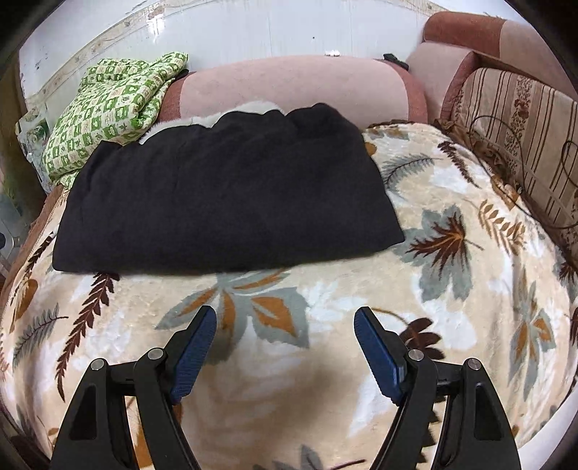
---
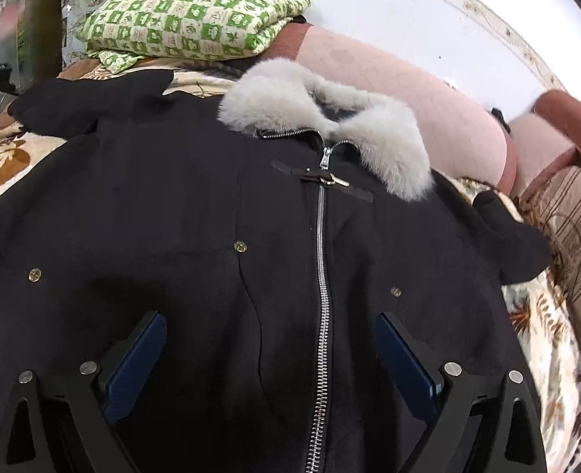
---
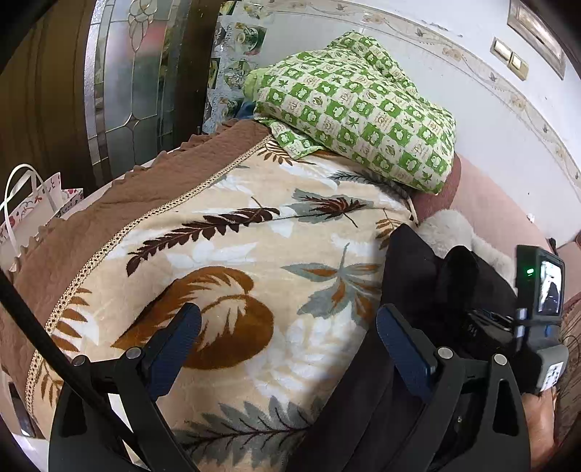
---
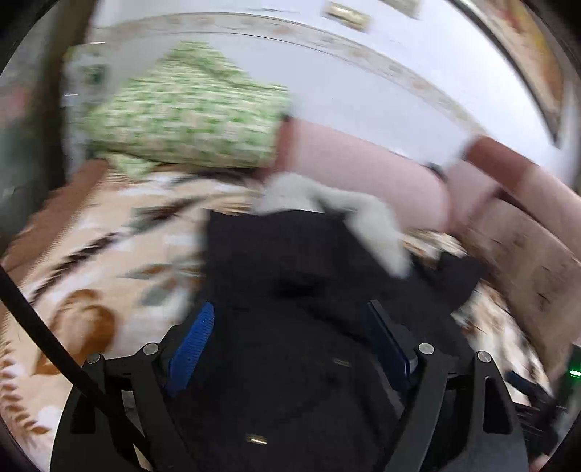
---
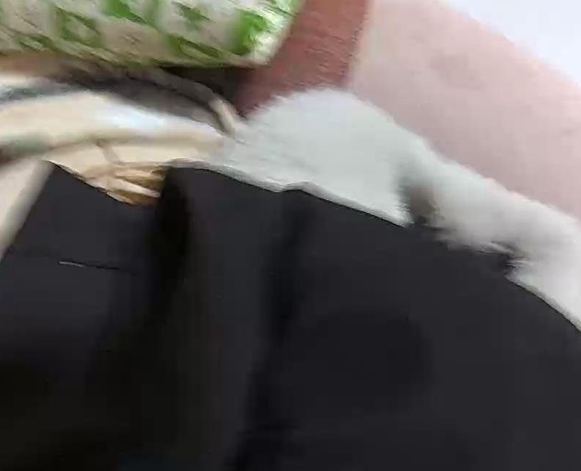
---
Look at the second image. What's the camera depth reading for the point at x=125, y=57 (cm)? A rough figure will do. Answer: The camera depth at the point at x=125, y=57 is 41 cm.
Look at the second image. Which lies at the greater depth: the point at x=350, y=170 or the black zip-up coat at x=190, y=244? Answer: Comparing the black zip-up coat at x=190, y=244 and the point at x=350, y=170, the more distant object is the point at x=350, y=170.
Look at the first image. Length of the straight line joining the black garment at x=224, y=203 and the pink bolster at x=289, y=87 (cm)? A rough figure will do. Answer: Between the black garment at x=224, y=203 and the pink bolster at x=289, y=87, the distance is 45 cm.
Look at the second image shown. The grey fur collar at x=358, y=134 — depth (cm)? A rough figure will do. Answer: The z-distance from the camera to the grey fur collar at x=358, y=134 is 33 cm.
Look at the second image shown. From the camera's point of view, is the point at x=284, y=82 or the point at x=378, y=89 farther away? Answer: Of the pair the point at x=378, y=89 and the point at x=284, y=82, the one farther out is the point at x=378, y=89.
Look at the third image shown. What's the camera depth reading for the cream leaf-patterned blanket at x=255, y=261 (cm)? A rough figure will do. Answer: The camera's distance to the cream leaf-patterned blanket at x=255, y=261 comes out to 27 cm.
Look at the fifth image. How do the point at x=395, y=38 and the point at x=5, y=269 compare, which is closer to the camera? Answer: Of the point at x=395, y=38 and the point at x=5, y=269, the one in front from the camera's view is the point at x=5, y=269.
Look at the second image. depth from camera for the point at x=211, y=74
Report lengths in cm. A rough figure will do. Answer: The point at x=211, y=74 sits 48 cm from the camera.
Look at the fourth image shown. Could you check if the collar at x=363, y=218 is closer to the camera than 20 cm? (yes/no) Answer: No.
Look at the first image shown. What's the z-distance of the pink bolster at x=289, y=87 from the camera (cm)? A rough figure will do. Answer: Relative to the camera, the pink bolster at x=289, y=87 sits at a depth of 44 cm.
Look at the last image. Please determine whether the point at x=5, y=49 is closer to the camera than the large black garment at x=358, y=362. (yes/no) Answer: No.
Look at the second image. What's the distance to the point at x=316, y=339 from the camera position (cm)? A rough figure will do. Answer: The depth of the point at x=316, y=339 is 15 cm.
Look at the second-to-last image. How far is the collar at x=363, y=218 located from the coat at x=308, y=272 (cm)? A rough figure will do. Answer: A straight line from the collar at x=363, y=218 to the coat at x=308, y=272 would be 27 cm long.
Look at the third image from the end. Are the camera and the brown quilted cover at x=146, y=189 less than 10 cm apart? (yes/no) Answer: No.
